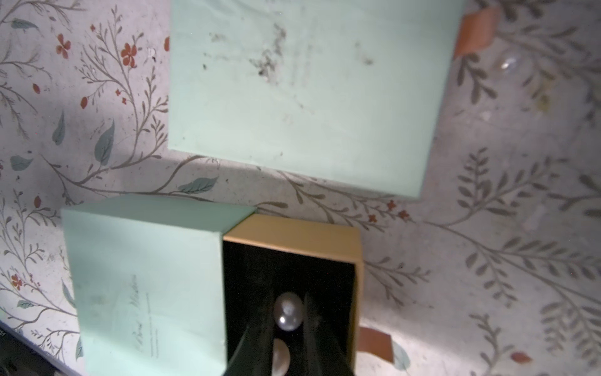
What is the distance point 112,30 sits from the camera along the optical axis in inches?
4.97

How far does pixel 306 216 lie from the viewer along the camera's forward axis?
0.109 meters

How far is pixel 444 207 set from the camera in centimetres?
9.0

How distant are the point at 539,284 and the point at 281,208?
112mm

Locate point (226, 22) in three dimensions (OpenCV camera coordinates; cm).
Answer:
(-2.1, -5.0, 6.9)

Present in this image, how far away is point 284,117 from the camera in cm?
6.8

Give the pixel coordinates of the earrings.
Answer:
[287, 312]

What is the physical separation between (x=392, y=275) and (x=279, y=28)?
4.17 inches

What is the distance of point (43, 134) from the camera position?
15.9 centimetres

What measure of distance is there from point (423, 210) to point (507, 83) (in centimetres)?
5.3

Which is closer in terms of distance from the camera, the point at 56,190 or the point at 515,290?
the point at 515,290

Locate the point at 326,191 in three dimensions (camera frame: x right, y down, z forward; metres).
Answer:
(0.017, 0.003, 0.104)

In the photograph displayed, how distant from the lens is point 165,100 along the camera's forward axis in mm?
123

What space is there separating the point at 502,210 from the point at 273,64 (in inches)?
4.04

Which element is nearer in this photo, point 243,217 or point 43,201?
point 243,217

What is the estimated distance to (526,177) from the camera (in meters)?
0.081

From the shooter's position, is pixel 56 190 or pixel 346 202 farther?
pixel 56 190

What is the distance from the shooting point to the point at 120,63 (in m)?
0.128
